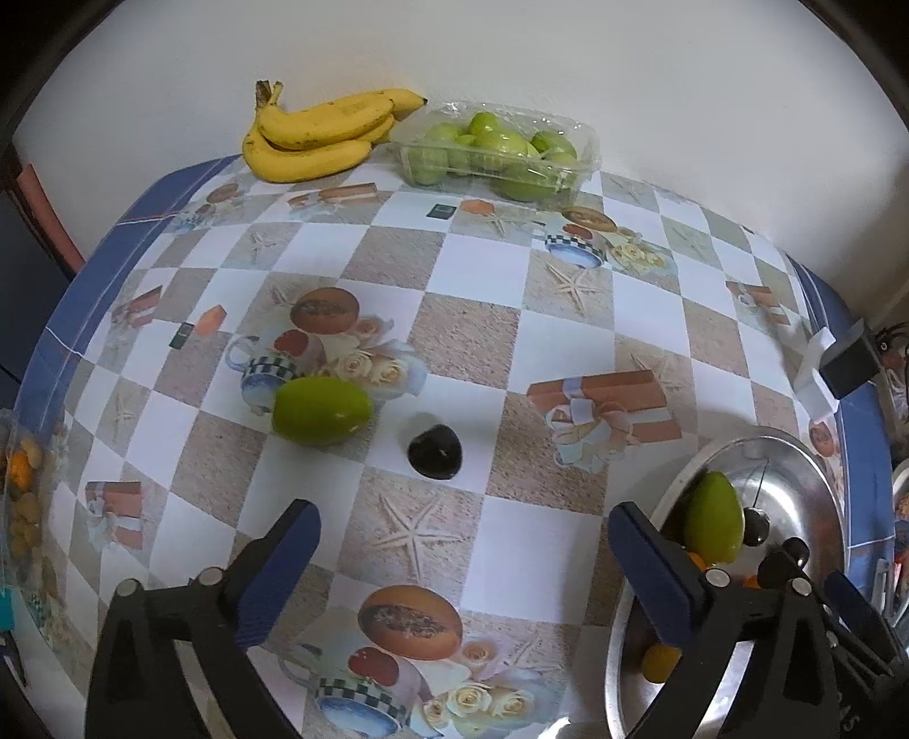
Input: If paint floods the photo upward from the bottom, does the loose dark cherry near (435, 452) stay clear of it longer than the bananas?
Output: no
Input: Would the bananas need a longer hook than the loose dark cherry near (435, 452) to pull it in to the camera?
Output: yes
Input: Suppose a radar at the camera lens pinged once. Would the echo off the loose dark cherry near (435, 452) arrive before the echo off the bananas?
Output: yes
